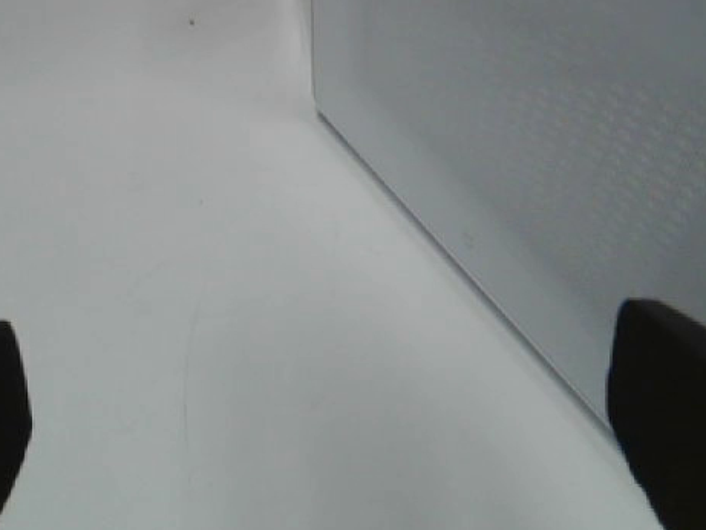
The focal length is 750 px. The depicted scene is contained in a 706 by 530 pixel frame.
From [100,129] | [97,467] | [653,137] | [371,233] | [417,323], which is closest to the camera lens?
[653,137]

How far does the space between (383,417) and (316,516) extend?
61 millimetres

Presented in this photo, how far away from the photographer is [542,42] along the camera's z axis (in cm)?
30.9

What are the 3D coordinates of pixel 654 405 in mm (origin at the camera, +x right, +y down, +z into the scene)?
(43, 20, 113)

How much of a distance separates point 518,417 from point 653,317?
0.300 m

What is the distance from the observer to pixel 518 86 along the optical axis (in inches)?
13.19

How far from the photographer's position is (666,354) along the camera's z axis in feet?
0.355

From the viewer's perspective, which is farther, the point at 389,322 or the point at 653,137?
the point at 389,322

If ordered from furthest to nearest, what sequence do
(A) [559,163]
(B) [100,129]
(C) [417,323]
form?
1. (B) [100,129]
2. (C) [417,323]
3. (A) [559,163]

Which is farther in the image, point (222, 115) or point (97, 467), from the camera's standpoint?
point (222, 115)

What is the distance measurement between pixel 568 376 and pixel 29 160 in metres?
0.376

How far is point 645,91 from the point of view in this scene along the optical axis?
276 mm

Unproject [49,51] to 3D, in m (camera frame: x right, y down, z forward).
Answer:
(-0.244, -0.171, 0.589)

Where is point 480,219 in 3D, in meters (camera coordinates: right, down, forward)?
(0.069, -0.025, 0.411)

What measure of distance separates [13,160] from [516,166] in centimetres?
35.0

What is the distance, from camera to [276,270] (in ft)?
1.501

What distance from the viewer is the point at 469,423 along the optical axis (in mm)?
399

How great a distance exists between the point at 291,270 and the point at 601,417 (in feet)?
0.614

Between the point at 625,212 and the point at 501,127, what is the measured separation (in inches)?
2.93

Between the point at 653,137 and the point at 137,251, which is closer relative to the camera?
the point at 653,137

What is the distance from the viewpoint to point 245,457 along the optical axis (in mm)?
387

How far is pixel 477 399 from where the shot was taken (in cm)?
40.7

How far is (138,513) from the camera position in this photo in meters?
0.369
